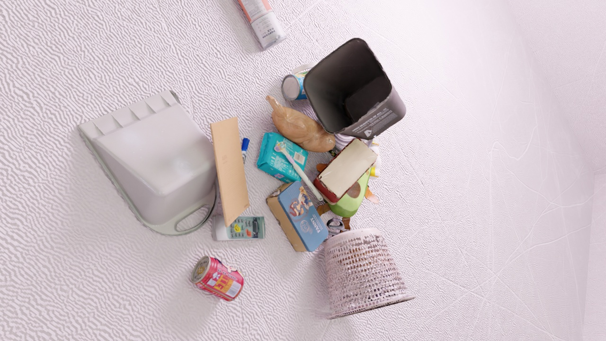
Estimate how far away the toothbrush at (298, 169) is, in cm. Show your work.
Edge pixels: (277, 143), (319, 201)
Physical size across the line of sight ≈ 17.8 cm
Apparent size = √((319 - 277)² + (201 - 143)²) = 72 px
Focal length ≈ 430 px
Distance from the camera = focal length × physical size / apparent size = 430 × 17.8 / 72 = 106.3 cm
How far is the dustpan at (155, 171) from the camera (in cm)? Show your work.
Edge pixels: (124, 107), (202, 225)
Physical size across the line of sight ≈ 29.2 cm
Apparent size = √((202 - 124)² + (225 - 107)²) = 141 px
Distance from the camera = focal length × physical size / apparent size = 430 × 29.2 / 141 = 89.0 cm
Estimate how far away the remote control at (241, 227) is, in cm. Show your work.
Edge pixels: (211, 227), (265, 227)
Physical size across the line of sight ≈ 12.1 cm
Apparent size = 265 - 211 = 54 px
Distance from the camera = focal length × physical size / apparent size = 430 × 12.1 / 54 = 96.4 cm
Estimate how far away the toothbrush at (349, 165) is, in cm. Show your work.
Edge pixels: (330, 189), (369, 149)
Physical size across the line of sight ≈ 16.4 cm
Apparent size = √((369 - 330)² + (189 - 149)²) = 56 px
Distance from the camera = focal length × physical size / apparent size = 430 × 16.4 / 56 = 125.9 cm
